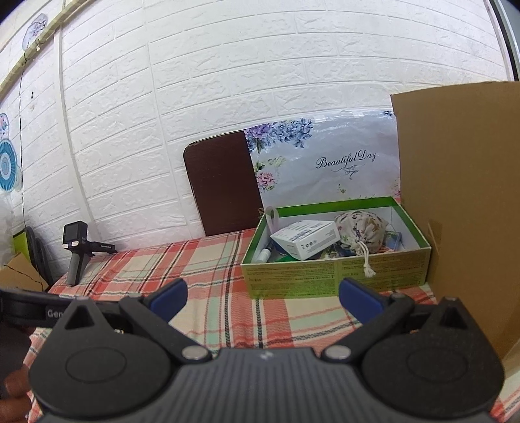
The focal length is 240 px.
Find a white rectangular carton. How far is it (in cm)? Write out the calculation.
Position in the image: (305, 239)
Endpoints: (283, 249), (335, 223)
Span in pixels = √((335 - 283)² + (249 - 223)²) = 58 px
Actual span ≈ 9.0 cm
Depth = focal length · actual span / span in pixels = 240 · 9.0 / 58 = 37.2 cm
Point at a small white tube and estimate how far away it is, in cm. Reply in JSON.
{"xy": [263, 255], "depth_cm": 41.4}
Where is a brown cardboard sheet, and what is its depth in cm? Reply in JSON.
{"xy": [461, 201], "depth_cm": 19.3}
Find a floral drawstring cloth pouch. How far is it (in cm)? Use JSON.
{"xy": [361, 229], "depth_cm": 34.7}
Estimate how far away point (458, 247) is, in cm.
20.7
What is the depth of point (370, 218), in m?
0.360
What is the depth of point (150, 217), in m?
0.633
